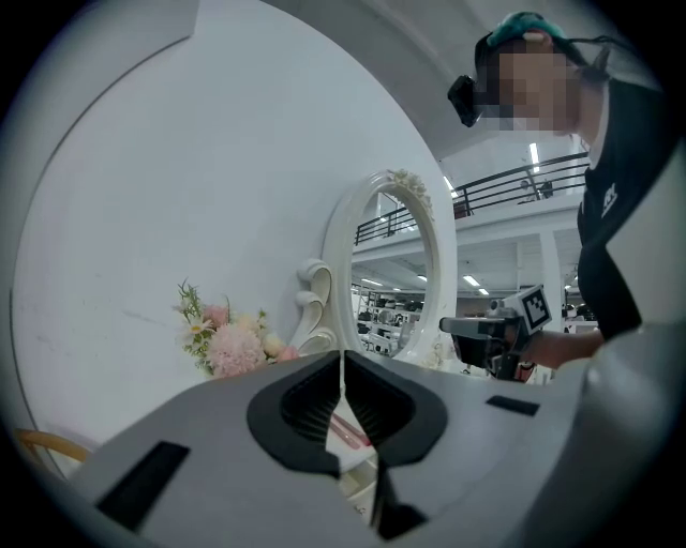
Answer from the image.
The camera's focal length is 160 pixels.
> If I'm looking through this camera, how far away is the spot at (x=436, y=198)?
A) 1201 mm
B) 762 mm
B)
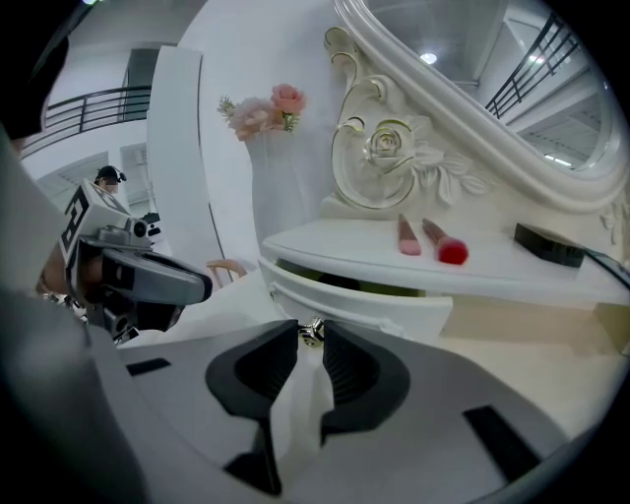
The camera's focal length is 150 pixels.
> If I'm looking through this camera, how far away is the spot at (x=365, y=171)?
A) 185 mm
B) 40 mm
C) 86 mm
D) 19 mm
A)
